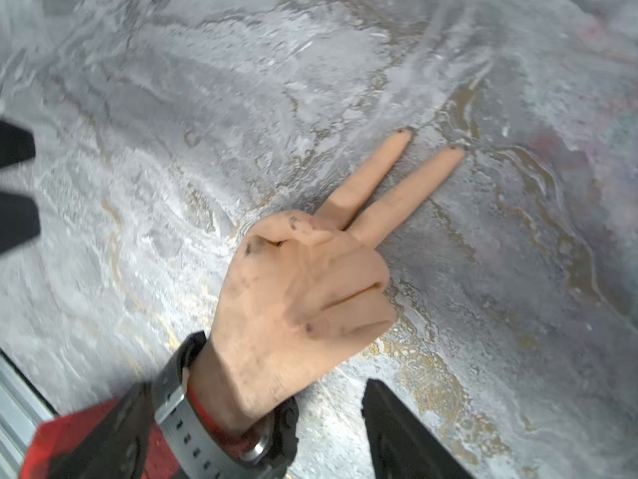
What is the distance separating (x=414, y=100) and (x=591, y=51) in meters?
0.088

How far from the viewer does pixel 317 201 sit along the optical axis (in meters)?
0.205

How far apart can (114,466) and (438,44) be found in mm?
242

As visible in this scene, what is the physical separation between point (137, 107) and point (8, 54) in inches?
7.03

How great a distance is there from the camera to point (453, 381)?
194 millimetres

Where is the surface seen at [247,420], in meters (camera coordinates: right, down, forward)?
(-0.038, 0.086, 0.155)

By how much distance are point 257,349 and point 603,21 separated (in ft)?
0.808

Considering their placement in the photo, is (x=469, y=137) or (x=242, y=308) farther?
(x=469, y=137)

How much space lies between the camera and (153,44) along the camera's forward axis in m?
0.222

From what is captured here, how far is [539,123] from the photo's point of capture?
0.194 meters

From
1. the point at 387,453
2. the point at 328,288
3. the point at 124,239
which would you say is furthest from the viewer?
the point at 124,239

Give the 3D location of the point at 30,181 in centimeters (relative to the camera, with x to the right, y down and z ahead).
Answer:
(-26.7, -5.0, 23.4)

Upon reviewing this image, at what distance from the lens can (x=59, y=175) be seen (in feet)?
0.752

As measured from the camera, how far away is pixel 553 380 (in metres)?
0.189

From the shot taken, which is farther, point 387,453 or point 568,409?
point 568,409

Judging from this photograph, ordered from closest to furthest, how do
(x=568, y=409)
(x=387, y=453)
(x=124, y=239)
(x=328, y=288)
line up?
(x=387, y=453)
(x=328, y=288)
(x=568, y=409)
(x=124, y=239)

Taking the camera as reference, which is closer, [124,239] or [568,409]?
[568,409]

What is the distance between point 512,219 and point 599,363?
7.7cm

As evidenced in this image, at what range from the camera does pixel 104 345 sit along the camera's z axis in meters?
0.219

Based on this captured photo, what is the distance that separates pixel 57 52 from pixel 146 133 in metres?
0.133

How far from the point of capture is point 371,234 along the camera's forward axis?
183 millimetres

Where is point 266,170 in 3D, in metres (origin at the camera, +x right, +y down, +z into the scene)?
(-0.038, -0.045, 0.209)

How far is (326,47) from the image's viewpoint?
0.679ft
